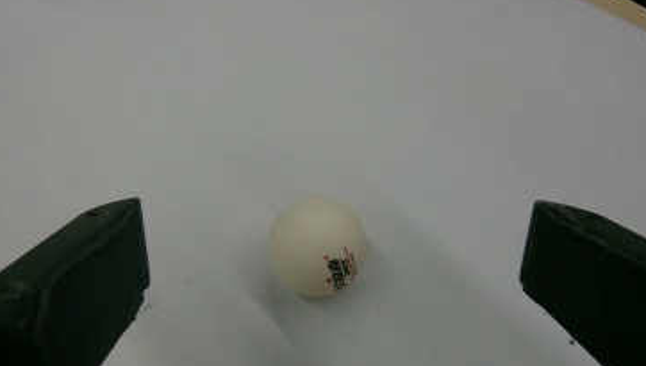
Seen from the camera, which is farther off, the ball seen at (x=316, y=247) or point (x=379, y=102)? That would be point (x=379, y=102).
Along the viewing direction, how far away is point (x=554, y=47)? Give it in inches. 11.1 inches.
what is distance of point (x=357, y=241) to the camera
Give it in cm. I'd estimate 14.6 centimeters.
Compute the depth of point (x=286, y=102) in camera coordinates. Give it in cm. About 22.1 centimeters from the camera.
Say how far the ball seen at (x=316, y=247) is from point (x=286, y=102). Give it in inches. It's about 4.3 inches.
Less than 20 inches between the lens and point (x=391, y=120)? Yes.
